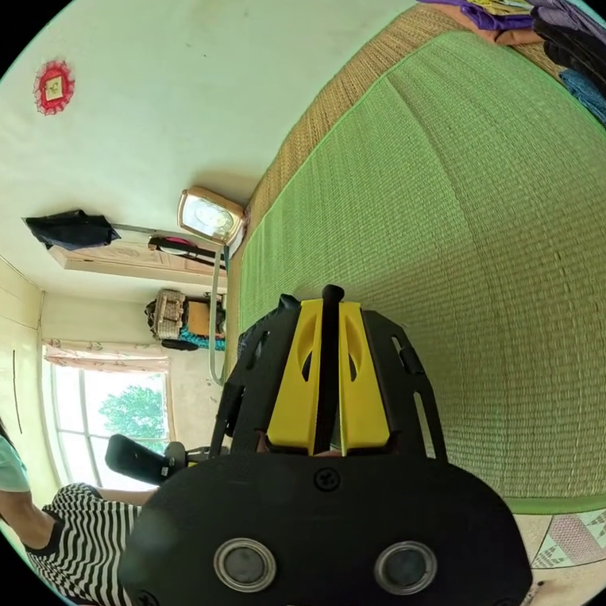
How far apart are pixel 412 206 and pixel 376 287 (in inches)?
5.52

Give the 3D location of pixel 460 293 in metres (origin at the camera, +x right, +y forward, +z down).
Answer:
(0.185, 0.223, -0.012)

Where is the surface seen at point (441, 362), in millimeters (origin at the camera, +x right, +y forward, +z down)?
(169, 234, 73)

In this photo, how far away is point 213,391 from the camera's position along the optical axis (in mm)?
3323

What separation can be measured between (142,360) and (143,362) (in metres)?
0.04

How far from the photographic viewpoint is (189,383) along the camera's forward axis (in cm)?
318.1

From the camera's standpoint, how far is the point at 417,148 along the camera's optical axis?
287 millimetres

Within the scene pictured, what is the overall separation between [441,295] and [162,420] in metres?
4.11

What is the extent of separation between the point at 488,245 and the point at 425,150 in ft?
0.65

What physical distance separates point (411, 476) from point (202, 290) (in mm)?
2937

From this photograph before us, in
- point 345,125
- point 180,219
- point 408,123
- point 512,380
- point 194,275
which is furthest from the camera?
point 194,275

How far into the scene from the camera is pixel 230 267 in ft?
4.68

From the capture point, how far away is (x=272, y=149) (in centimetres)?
86.6

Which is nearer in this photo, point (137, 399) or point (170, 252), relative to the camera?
point (170, 252)

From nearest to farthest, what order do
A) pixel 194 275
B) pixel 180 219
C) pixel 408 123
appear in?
1. pixel 408 123
2. pixel 180 219
3. pixel 194 275

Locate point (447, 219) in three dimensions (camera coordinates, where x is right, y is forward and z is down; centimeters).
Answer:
(18.6, 24.1, -11.1)

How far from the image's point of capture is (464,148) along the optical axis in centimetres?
21.6

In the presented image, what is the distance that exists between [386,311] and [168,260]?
7.544ft

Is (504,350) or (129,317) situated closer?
(504,350)

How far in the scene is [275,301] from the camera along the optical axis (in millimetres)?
729

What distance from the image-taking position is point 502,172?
0.17 m

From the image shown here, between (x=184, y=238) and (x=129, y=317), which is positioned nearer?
(x=184, y=238)

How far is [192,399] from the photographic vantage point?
10.336 feet
